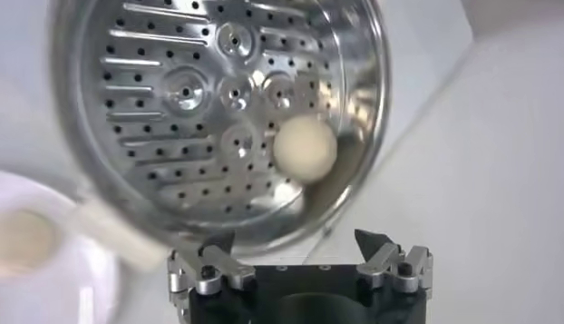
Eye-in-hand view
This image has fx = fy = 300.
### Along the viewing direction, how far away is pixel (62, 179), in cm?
The distance from the camera to pixel (62, 179) is 38.0 centimeters.

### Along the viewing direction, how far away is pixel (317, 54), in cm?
The distance from the camera to pixel (317, 54) is 34.1 centimeters.

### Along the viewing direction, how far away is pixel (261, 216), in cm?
The distance from the camera to pixel (261, 216) is 33.6 centimeters.

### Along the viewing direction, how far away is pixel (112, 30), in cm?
The distance from the camera to pixel (112, 30) is 25.5 centimeters.

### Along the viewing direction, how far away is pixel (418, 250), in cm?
The distance from the camera to pixel (418, 250) is 17.1 centimeters.

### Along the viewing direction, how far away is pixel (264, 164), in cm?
The distance from the camera to pixel (264, 164) is 33.9 centimeters.

